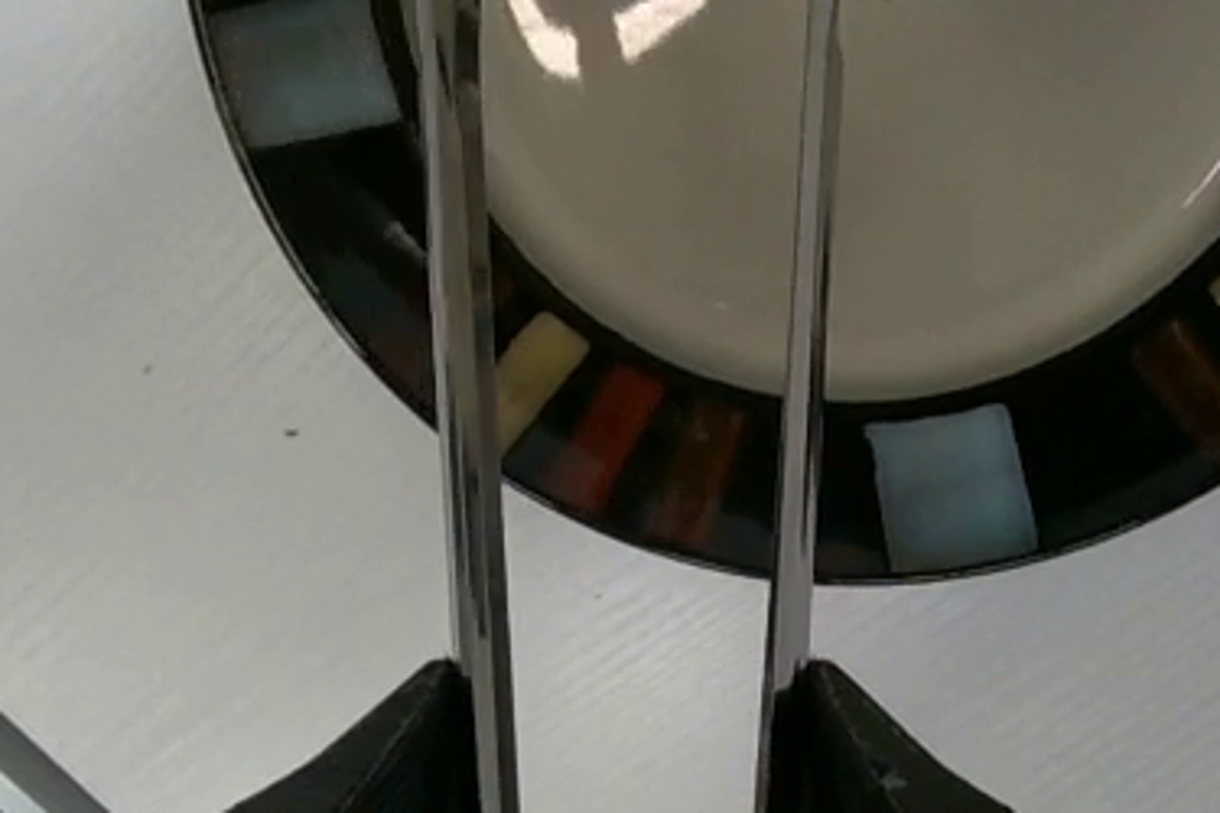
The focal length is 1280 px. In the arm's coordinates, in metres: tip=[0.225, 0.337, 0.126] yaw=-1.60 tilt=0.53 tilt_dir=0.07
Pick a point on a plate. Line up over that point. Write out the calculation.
Plate: at (1218, 40)
Going straight down, the gripper lands at: (661, 447)
Offset right in the image ≈ 0.093 m
Offset up in the image ≈ 0.072 m
Image right, in the arm's axes = (cos(yaw), sin(yaw)) = (cos(-1.60), sin(-1.60)) = (-0.029, -1.000)
Image up, in the arm's axes = (-sin(yaw), cos(yaw)) = (1.000, -0.029)
Move = offset right × image right + offset up × image up = 0.093 × (-0.029, -1.000) + 0.072 × (1.000, -0.029) = (0.069, -0.095) m
Goal = tip + move = (0.225, 0.337) + (0.069, -0.095) = (0.294, 0.242) m
Distance to move = √(0.069² + (-0.095)²) = 0.117 m
Already lined up (within 0.02 m)? 0.117 ≥ 0.02, so no
